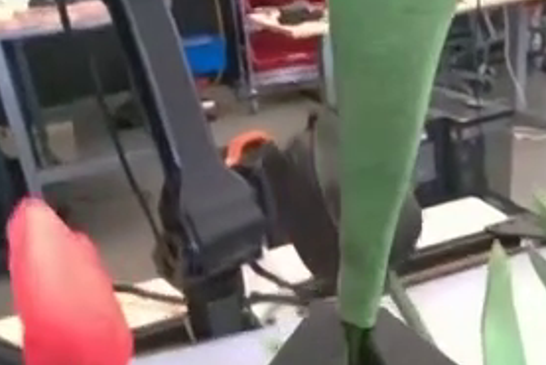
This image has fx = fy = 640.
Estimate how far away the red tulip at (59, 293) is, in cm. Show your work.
Real size ~ 2.1 cm
Edge pixels: (15, 301), (110, 284)
Size in the image = sqrt((110 - 15)**2 + (301 - 284)**2) = 97 px
Distance from the camera = focal length * real size / size in the image = 640 * 2.1 / 97 = 13.9 cm
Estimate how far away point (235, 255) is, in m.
0.539
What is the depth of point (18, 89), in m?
2.483
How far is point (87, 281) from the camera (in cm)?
14.9
